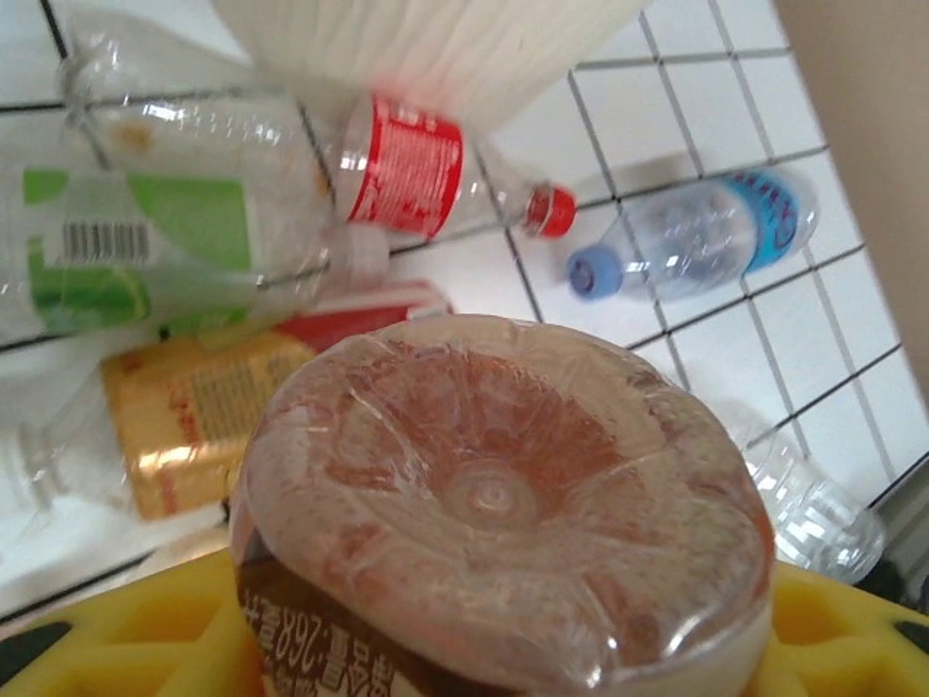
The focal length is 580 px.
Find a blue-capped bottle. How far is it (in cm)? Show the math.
Position in the image: (691, 238)
Opposite edges: (676, 188), (708, 289)
Size in the image = √((708 − 676)² + (289 − 188)²) = 106 px
Real size ≈ 6.9 cm
Depth = focal length × real size ÷ size in the image = 580 × 6.9 ÷ 106 = 37.8 cm
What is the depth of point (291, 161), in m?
0.30
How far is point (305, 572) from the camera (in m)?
0.04
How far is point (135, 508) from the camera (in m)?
0.20
